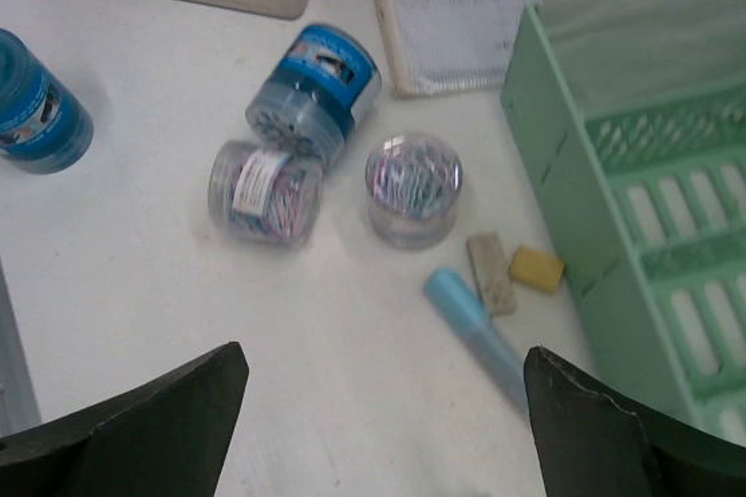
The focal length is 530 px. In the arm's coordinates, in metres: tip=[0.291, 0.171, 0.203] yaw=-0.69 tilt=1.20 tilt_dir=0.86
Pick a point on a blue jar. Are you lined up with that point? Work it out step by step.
Blue jar: pixel (320, 91)
Where the gripper would land if it went straight down: (383, 420)
Gap right in the picture ~ -0.043 m
Gap up in the picture ~ 0.192 m
Picture right, in the arm's axes = (cos(yaw), sin(yaw)) = (cos(-0.69), sin(-0.69)) = (0.771, -0.637)
Picture up, in the arm's axes = (-sin(yaw), cos(yaw)) = (0.637, 0.771)
Move = gap right * picture right + gap up * picture up = -0.043 * (0.771, -0.637) + 0.192 * (0.637, 0.771) = (0.089, 0.175) m
Target = tip + move = (0.291, 0.171) + (0.089, 0.175) = (0.380, 0.346) m
Length of the move = sqrt(0.089**2 + 0.175**2) = 0.196 m
Lined up (within 0.02 m)? 0.196 >= 0.02, so no
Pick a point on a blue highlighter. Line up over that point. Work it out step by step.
Blue highlighter: pixel (446, 290)
Where the gripper would land if it went straight down: (383, 420)
Gap right in the picture ~ 0.037 m
Gap up in the picture ~ 0.079 m
Picture right, in the arm's axes = (cos(yaw), sin(yaw)) = (cos(-0.69), sin(-0.69)) = (0.771, -0.637)
Picture up, in the arm's axes = (-sin(yaw), cos(yaw)) = (0.637, 0.771)
Move = gap right * picture right + gap up * picture up = 0.037 * (0.771, -0.637) + 0.079 * (0.637, 0.771) = (0.079, 0.037) m
Target = tip + move = (0.291, 0.171) + (0.079, 0.037) = (0.370, 0.208) m
Length of the move = sqrt(0.079**2 + 0.037**2) = 0.087 m
Already lined up (within 0.02 m)? 0.087 >= 0.02, so no
